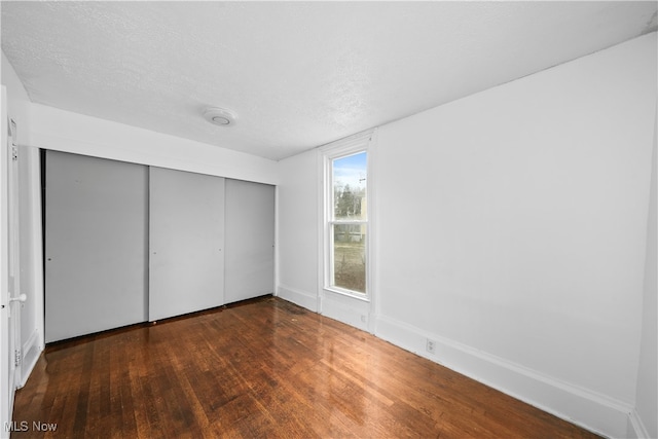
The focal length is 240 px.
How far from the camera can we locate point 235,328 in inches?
118

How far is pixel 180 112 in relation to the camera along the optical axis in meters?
2.52

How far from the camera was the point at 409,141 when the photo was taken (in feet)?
8.36

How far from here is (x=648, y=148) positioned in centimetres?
143

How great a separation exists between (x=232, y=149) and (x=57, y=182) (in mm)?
1965

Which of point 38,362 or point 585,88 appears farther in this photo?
point 38,362

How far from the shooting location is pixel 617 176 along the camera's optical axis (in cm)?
151

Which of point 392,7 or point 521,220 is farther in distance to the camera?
point 521,220

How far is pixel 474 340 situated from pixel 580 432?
0.71 meters

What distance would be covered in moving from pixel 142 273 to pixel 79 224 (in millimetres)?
841

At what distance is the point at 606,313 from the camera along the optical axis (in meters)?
1.55

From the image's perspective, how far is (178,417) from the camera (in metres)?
1.62

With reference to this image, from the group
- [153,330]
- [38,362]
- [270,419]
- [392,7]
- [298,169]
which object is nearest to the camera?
[392,7]

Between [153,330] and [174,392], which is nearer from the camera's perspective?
[174,392]

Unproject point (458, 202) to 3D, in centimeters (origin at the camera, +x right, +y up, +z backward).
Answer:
(118, 16, -220)

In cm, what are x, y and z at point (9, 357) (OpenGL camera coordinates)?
(-189, -81, -142)

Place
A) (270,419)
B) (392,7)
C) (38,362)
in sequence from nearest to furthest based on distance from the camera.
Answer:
(392,7) → (270,419) → (38,362)

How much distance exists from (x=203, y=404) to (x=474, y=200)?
2.68 m

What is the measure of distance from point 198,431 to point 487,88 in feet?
10.8

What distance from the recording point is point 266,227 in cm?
422

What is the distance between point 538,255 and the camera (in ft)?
5.85

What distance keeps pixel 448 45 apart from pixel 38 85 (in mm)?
3289

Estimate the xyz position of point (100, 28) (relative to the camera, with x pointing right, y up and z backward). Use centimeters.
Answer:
(-136, 114, -143)
